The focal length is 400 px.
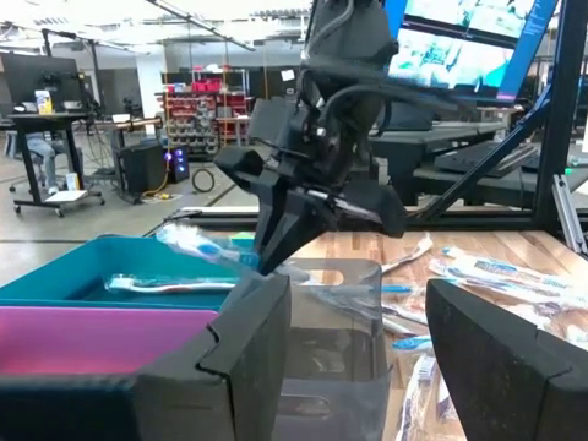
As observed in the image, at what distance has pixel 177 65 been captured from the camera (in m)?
4.543

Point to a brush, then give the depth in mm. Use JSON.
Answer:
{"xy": [173, 286], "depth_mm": 546}

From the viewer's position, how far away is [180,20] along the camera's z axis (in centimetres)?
439.4

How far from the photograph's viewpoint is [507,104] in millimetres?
691

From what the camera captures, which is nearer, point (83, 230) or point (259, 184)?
point (259, 184)

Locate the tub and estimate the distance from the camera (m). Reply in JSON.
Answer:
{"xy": [338, 319], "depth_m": 0.385}

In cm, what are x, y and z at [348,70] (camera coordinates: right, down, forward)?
(4.1, -11.2, 29.4)

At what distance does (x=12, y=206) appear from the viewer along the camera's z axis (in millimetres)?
3418

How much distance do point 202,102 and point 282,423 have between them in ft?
14.914

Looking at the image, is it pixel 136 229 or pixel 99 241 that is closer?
pixel 99 241

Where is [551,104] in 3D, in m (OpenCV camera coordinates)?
(0.442, -0.199, 0.646)

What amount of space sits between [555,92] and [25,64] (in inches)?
161.49

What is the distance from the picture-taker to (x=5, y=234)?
9.470ft

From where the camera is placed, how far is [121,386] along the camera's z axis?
0.119 feet

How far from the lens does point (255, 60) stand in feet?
14.802

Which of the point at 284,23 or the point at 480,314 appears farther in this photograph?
the point at 284,23

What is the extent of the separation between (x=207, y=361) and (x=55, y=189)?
4.100 metres

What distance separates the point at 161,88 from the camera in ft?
15.016

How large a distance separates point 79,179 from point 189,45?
75.77 inches
